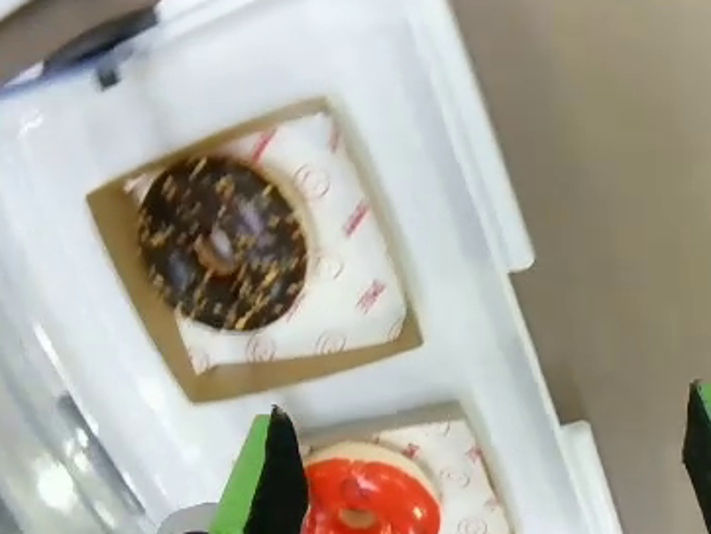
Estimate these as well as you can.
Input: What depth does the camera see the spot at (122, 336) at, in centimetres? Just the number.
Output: 41.6
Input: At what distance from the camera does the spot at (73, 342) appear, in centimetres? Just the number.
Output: 42.2
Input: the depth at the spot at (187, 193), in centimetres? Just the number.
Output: 34.2
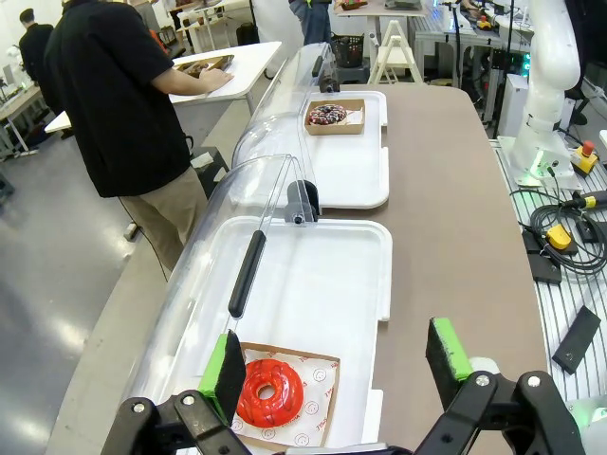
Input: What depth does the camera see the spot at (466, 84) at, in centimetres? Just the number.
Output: 215.0
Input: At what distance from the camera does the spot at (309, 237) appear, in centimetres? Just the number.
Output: 58.1
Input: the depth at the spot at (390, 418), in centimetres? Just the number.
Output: 37.9
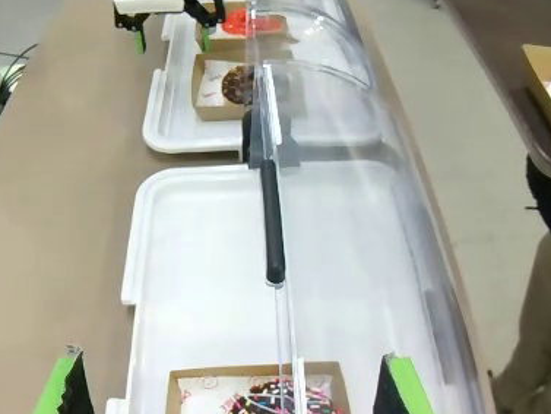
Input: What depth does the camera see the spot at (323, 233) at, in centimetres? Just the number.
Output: 56.2
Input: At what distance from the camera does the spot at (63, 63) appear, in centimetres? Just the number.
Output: 81.9
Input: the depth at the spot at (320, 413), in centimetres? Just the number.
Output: 39.3
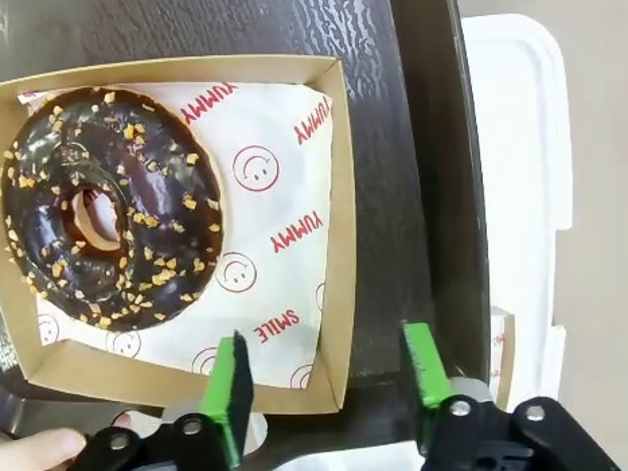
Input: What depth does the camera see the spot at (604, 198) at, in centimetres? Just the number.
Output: 39.8
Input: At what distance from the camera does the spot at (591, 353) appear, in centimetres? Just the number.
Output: 45.3
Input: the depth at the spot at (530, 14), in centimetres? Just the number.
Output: 34.9
